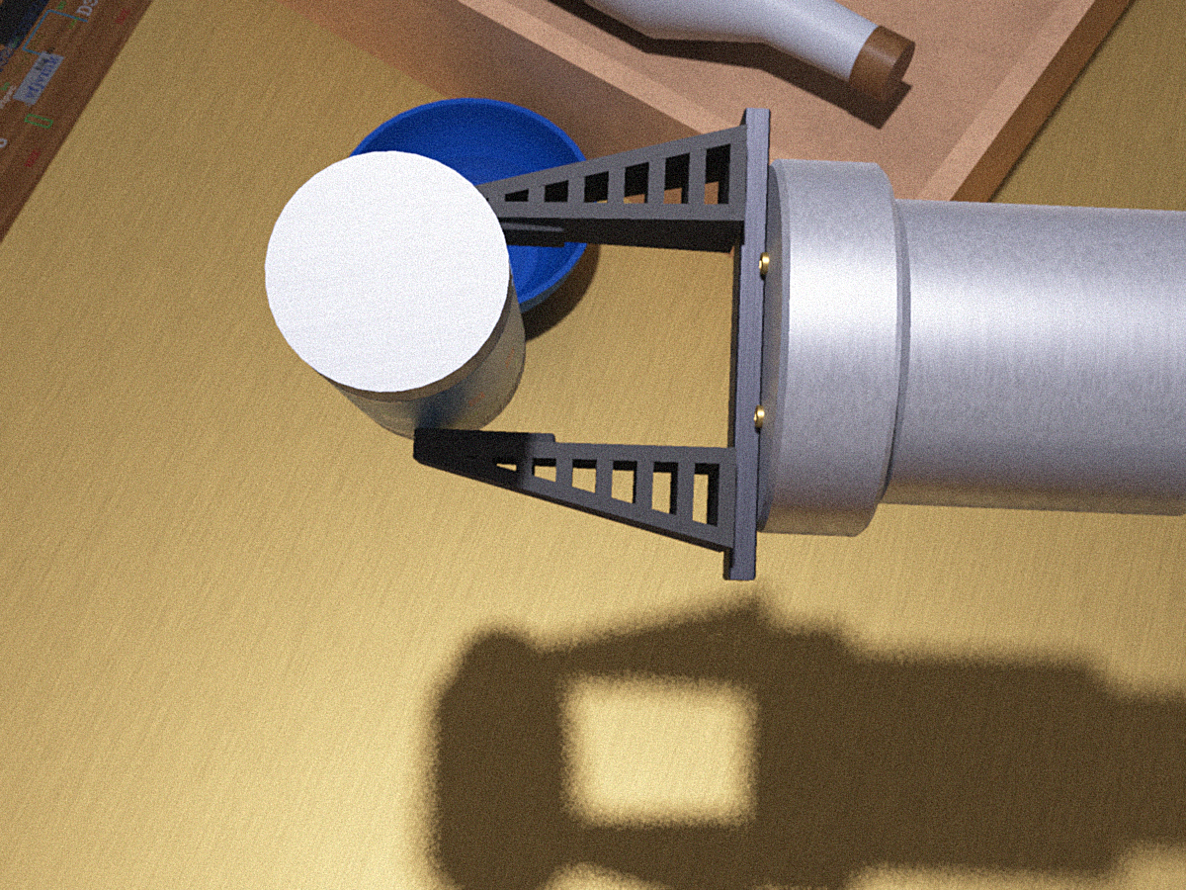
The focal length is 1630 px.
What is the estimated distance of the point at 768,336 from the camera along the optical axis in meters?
0.351

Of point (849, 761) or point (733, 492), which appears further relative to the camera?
point (849, 761)

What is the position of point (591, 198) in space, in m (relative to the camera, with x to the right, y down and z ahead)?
(0.000, -0.057, 0.380)

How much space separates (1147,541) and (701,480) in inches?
7.39

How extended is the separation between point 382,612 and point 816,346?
375mm

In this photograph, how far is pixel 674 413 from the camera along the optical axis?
709mm

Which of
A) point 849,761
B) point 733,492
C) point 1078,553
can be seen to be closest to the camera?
point 733,492

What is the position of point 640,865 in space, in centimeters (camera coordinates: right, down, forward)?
(1.8, 16.0, 61.9)

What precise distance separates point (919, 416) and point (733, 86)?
1.580 feet

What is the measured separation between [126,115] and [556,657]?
34.6 centimetres

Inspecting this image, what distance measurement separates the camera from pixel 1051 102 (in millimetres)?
770

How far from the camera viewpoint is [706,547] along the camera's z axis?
1.229 ft

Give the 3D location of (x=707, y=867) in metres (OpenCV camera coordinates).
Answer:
(0.043, 0.160, 0.619)

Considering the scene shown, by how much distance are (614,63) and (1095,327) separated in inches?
15.96

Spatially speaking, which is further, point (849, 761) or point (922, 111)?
point (922, 111)

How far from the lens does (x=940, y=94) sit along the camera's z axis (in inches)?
30.99

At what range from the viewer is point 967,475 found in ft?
1.139

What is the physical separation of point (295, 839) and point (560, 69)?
13.44 inches

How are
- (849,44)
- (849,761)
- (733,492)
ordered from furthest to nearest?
(849,44), (849,761), (733,492)

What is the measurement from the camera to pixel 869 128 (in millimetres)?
778

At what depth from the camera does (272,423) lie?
0.707m

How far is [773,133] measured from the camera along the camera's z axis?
30.56 inches

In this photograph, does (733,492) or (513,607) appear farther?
(513,607)
